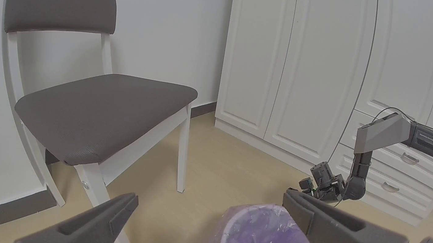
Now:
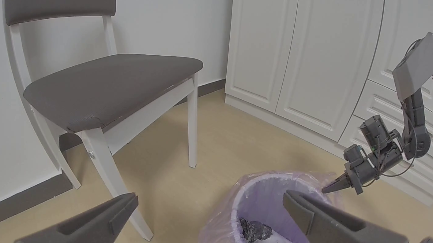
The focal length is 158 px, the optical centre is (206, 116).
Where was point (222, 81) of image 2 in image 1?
[212, 105]
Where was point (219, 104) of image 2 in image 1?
[208, 127]
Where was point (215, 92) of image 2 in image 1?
[205, 115]
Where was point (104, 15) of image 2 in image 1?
[103, 33]
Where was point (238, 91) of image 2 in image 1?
[228, 116]
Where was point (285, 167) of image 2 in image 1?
[273, 193]
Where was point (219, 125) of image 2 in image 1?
[208, 149]
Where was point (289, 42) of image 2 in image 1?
[280, 72]
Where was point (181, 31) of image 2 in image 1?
[176, 54]
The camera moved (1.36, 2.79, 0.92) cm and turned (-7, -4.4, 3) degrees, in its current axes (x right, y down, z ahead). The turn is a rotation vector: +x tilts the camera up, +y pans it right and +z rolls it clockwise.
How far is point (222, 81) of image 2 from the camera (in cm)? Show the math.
Match in image 1: (212, 105)
Lens distortion: small
With the camera's turn undone = (212, 105) rotated by (7, 4.4, -3) degrees = (223, 85)
Shift in y = 85 − 81 = 4 px, too small to triangulate
Estimated depth ≈ 141.3 cm
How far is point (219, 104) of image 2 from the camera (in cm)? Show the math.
Match in image 1: (208, 127)
Lens distortion: small
With the camera's turn undone = (208, 127) rotated by (7, 4.4, -3) degrees = (220, 107)
Shift in y = 107 − 104 = 3 px, too small to triangulate
Estimated depth ≈ 118.7 cm
